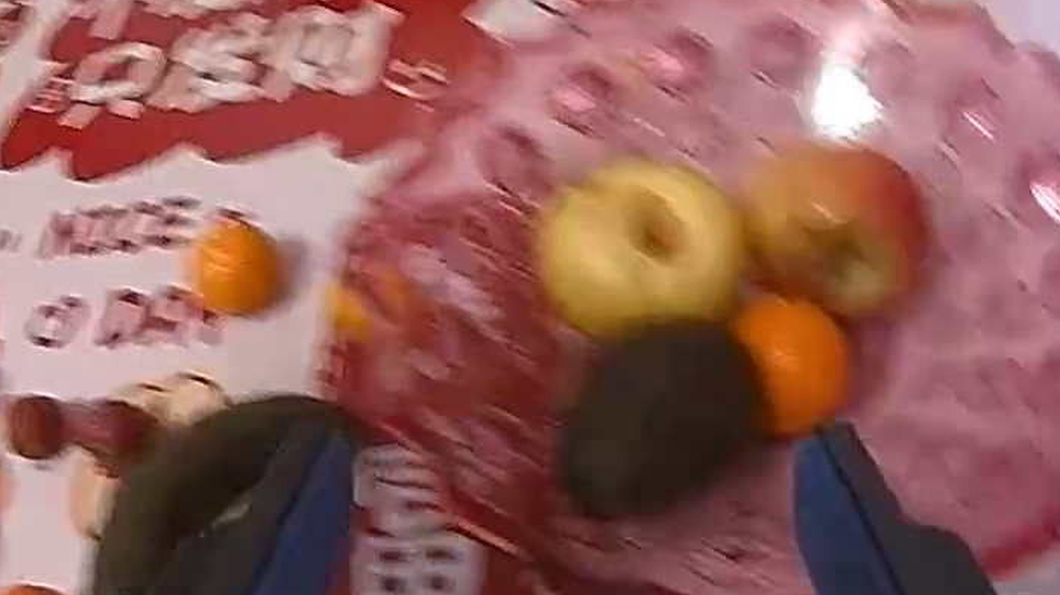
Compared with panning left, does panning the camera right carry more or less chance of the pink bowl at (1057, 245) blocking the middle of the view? More
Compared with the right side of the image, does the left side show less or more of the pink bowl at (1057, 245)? Less
